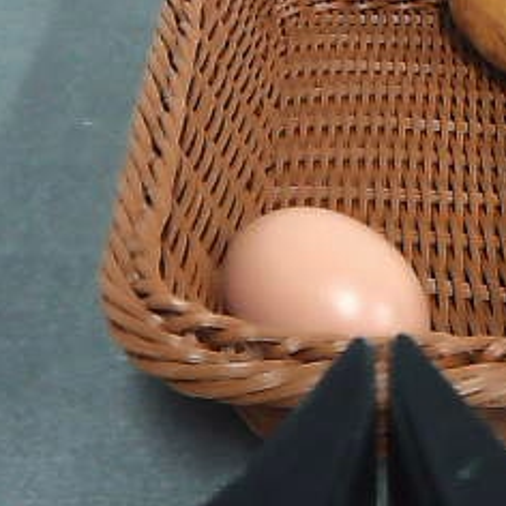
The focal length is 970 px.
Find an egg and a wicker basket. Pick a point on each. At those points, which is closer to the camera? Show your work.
Egg: pixel (307, 269), depth: about 23.9 cm
Wicker basket: pixel (311, 82), depth: about 39.0 cm
Depths: 23.9 < 39.0
Answer: egg
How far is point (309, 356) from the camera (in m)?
0.202
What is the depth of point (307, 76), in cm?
39.4
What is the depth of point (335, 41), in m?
0.420
